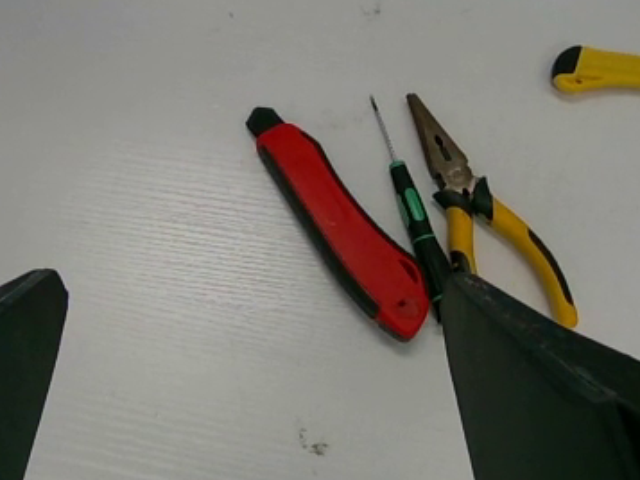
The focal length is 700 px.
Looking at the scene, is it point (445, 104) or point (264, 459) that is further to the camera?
point (445, 104)

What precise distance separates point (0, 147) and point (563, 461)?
14.86 inches

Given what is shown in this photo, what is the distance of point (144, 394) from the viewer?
1.172ft

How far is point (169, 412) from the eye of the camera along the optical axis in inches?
14.01

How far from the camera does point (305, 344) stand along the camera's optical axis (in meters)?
0.375

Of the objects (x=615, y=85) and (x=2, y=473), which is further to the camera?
(x=615, y=85)

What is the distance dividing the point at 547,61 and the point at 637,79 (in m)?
0.055

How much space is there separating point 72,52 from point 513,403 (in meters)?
0.382

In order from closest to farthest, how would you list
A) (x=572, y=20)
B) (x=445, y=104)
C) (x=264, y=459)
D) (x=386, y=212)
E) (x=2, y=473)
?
1. (x=2, y=473)
2. (x=264, y=459)
3. (x=386, y=212)
4. (x=445, y=104)
5. (x=572, y=20)

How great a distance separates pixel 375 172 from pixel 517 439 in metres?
0.311

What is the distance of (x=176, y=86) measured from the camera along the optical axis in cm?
41.6

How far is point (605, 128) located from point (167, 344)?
294 mm

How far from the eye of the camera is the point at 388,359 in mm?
378

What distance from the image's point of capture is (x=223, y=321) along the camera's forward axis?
374 mm

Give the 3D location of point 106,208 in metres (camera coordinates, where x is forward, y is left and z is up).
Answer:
(0.387, 0.120, 0.018)

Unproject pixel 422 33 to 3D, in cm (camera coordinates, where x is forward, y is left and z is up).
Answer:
(44.8, -6.5, 13.3)

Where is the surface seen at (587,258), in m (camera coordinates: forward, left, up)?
(0.409, -0.152, -0.010)

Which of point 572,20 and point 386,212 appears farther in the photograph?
point 572,20

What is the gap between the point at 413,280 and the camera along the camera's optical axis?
36.7 centimetres

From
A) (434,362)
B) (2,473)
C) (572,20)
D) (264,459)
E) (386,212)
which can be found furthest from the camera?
(572,20)

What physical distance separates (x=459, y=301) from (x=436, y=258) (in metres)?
0.238

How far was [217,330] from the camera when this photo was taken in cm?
37.2

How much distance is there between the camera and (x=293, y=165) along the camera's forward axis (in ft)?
1.264
